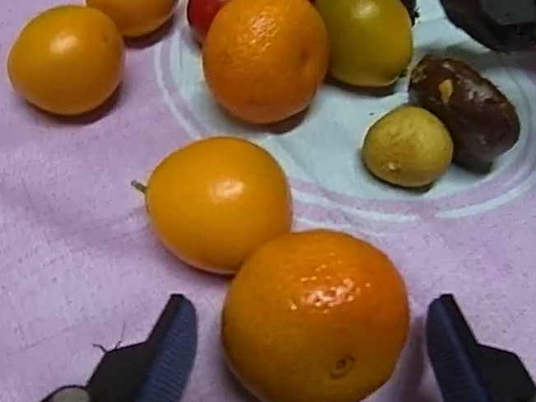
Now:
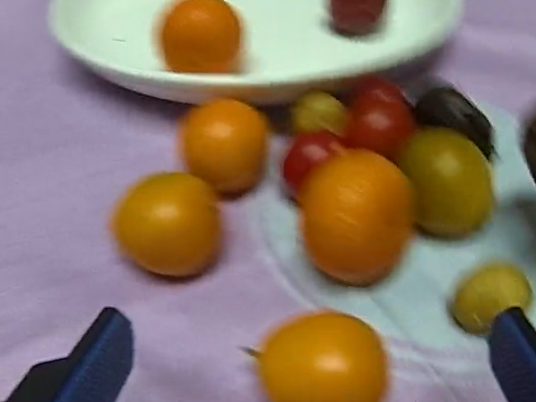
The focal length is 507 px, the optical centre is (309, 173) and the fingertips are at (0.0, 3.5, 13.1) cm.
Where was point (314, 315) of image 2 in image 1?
[208, 140]
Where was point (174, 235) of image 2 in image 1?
[69, 69]
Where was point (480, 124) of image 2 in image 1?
out of view
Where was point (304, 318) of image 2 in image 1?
[196, 144]
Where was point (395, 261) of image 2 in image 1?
[306, 107]
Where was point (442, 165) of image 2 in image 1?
[358, 8]
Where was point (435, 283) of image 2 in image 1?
[347, 133]
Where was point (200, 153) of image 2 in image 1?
out of view
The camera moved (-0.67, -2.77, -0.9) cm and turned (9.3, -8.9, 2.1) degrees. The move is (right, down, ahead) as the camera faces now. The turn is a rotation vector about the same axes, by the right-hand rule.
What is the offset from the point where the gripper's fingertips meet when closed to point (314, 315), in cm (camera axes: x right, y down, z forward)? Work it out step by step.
Match in image 1: (208, 140)
Lens distortion: small
With the camera's turn undone = (208, 140) rotated by (-9.3, 8.9, -2.1) degrees = (288, 225)
Parallax in y = 225 - 315 = -90 px
Pixels from centre = 225 - 173 = 52 px
Depth = (focal length * move down - pixels from centre * move ahead) / parallax = (507 * (-2.77) - 52 * (-0.9)) / (-90) = (-1404.39 - (-46.8)) / (-90) = -1357.59 / (-90) = 15.1 cm
Right of the camera = (x - centre x) * depth / focal length = (314 - 309) * 15.1 / 507 = 0.1 cm
Down from the camera = (y - centre y) * depth / focal length = (315 - 173) * 15.1 / 507 = 4.2 cm
Offset = (right, down, depth) - fingertips = (0.1, 4.2, 15.1) - (0.0, 3.5, 13.1) = (0.1, 0.7, 2.0) cm
Between the fingers? no
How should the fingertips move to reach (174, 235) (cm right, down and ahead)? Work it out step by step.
Match in image 1: (69, 69)
Lens distortion: too large to triangulate
Depth by eye: about 16.4 cm
Right of the camera: about -4.5 cm
Down from the camera: about 2.1 cm
Offset = (right, down, depth) - fingertips = (-4.5, 2.1, 16.4) - (0.0, 3.5, 13.1) = (-4.5, -1.4, 3.3) cm
Between the fingers? no
